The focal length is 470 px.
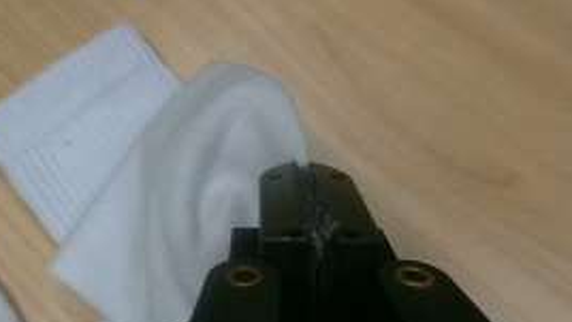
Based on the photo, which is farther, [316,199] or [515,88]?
[515,88]

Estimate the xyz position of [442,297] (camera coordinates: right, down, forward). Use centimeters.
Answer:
(2.3, 2.0, 6.8)

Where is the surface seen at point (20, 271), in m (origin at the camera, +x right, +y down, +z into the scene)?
(-0.088, 0.037, 0.145)

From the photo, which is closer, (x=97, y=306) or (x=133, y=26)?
(x=97, y=306)

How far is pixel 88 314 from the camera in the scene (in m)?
0.137

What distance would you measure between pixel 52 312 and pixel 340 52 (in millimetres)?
141

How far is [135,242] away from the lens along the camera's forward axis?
14.2 cm

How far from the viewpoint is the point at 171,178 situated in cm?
14.1

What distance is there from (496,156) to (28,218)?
6.62 inches

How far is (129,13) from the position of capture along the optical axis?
19.0cm

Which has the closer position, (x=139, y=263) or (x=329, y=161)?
(x=139, y=263)

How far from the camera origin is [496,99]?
0.608ft

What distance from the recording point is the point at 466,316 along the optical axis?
63 mm

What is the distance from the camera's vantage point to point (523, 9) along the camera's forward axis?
0.671 feet

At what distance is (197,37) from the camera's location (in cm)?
18.7

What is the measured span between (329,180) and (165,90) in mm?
98

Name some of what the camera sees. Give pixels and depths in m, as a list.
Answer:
- folded sock [220, 161]: 0.141 m
